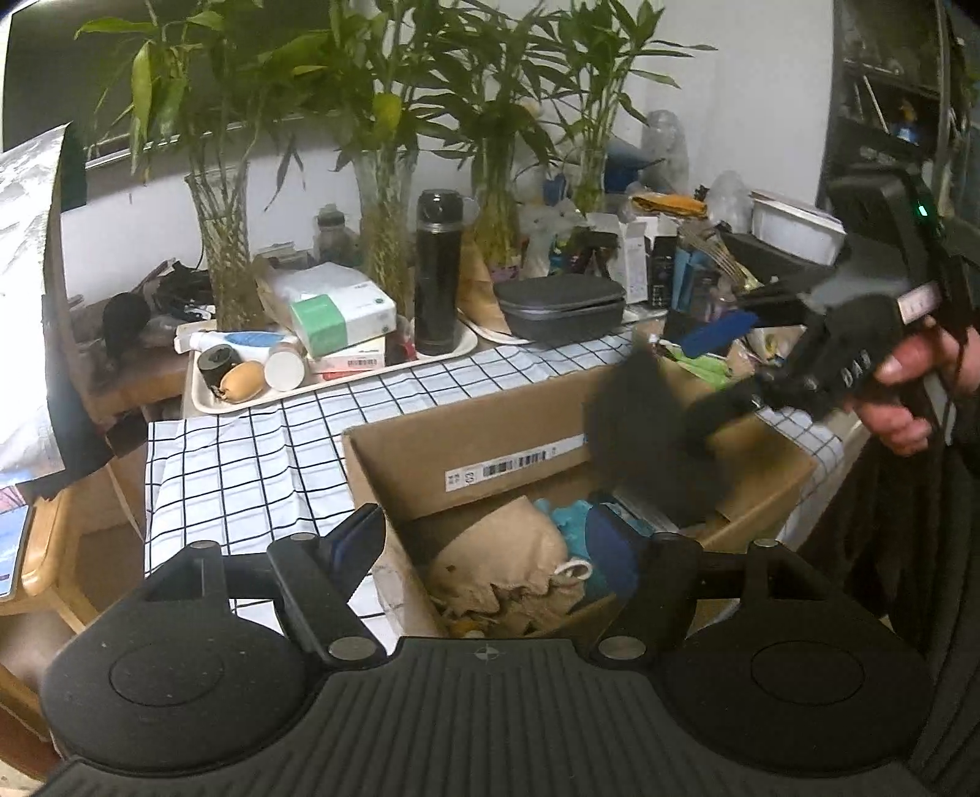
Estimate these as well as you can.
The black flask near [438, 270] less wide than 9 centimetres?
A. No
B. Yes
B. Yes
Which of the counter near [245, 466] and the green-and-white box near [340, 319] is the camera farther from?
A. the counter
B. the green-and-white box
B. the green-and-white box
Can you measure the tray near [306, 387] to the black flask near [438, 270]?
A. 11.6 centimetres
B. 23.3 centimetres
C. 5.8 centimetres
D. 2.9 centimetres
B. 23.3 centimetres
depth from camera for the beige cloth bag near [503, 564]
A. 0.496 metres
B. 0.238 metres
B. 0.238 metres
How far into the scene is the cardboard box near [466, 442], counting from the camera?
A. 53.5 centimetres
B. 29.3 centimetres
B. 29.3 centimetres
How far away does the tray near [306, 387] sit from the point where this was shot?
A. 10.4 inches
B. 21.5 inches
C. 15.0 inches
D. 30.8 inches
B. 21.5 inches
